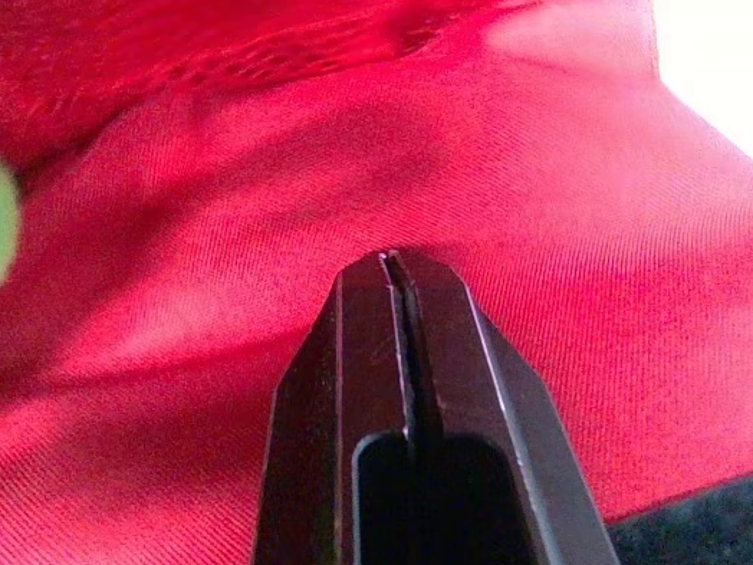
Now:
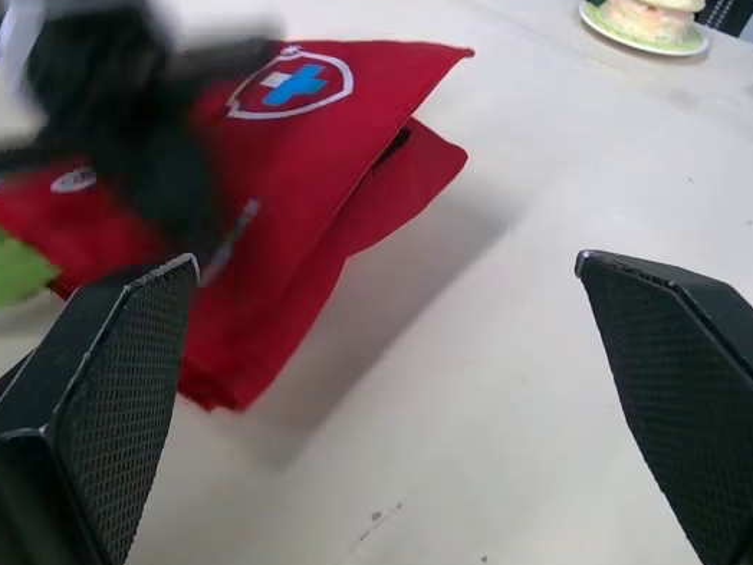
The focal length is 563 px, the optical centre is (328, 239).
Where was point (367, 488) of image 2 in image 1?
out of view
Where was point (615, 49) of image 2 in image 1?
out of view
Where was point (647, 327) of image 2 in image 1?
on the gripper
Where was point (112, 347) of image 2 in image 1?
on the gripper
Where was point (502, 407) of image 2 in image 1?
out of view
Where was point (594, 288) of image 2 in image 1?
on the gripper
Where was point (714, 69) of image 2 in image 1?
out of view
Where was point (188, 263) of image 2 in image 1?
on the gripper
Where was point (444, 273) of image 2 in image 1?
out of view
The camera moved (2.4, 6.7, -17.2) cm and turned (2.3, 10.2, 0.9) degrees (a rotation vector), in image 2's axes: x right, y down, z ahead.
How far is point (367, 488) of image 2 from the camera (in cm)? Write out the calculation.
Match in image 1: out of view, so can't triangulate
Depth ≈ 18.9 cm
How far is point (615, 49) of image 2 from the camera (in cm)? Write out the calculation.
Match in image 1: out of view, so can't triangulate
Depth ≈ 52.8 cm
